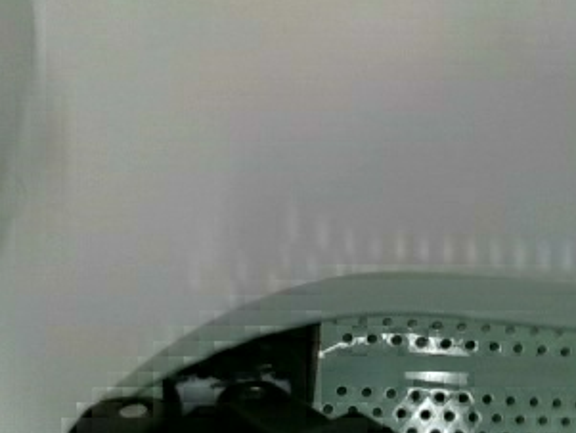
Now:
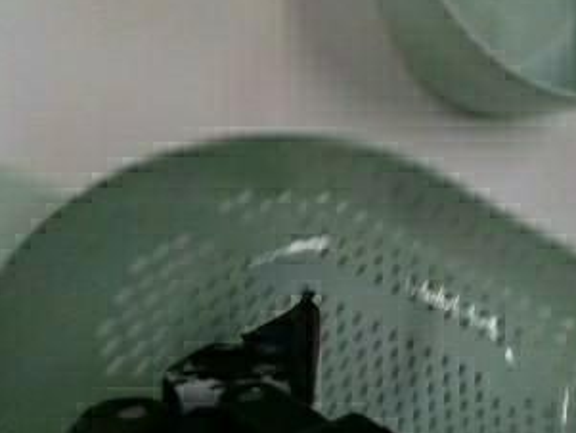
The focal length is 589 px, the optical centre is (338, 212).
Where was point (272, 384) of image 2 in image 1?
on the gripper
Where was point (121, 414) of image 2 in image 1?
on the gripper
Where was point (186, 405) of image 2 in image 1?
on the gripper
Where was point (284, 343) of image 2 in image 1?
on the gripper
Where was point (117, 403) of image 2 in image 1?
on the gripper
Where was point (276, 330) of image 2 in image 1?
on the gripper
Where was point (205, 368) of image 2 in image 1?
on the gripper
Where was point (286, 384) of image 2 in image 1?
on the gripper
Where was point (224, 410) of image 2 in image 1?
on the gripper
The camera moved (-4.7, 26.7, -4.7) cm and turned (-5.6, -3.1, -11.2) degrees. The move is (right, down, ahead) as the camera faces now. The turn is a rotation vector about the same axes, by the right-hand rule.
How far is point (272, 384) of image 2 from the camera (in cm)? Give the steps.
Same point in image 1: it moves with the camera, so can't triangulate
Depth by eye ≈ 10.5 cm
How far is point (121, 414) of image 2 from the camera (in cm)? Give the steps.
Same point in image 1: it moves with the camera, so can't triangulate
Depth by eye ≈ 9.4 cm
